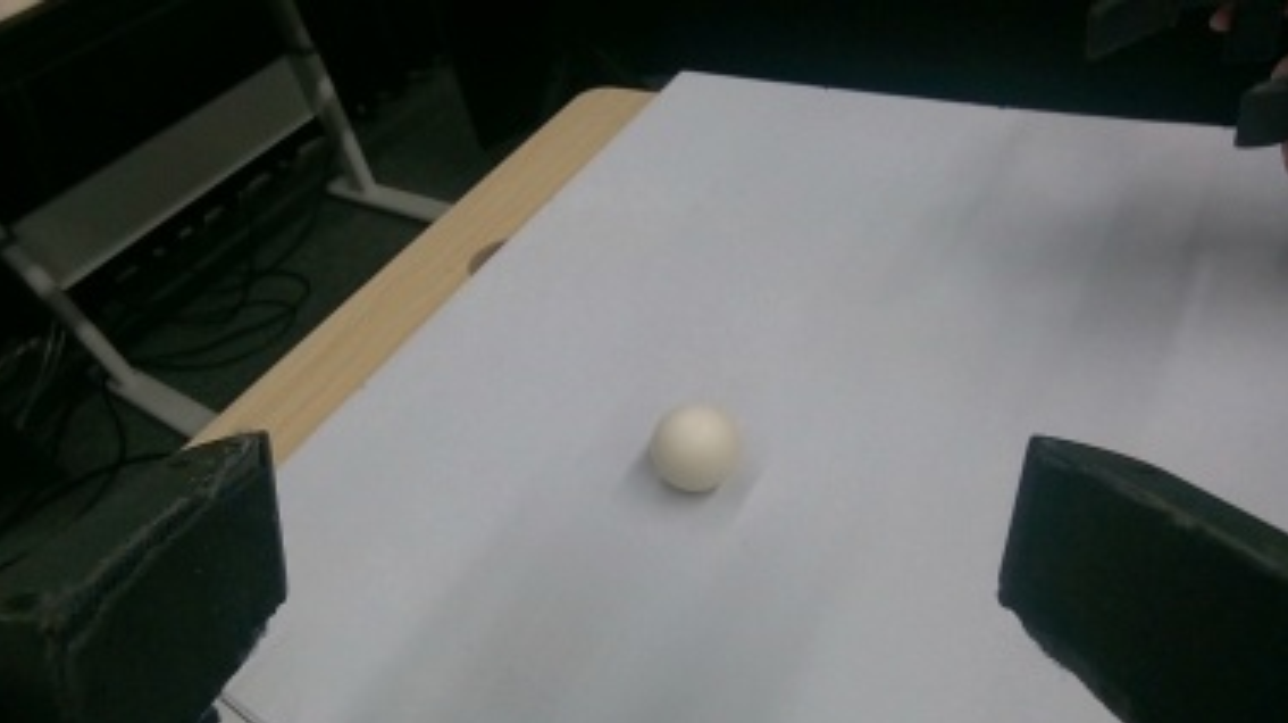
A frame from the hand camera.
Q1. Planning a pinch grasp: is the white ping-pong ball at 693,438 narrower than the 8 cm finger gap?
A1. yes

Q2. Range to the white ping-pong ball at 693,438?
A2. 0.330 m

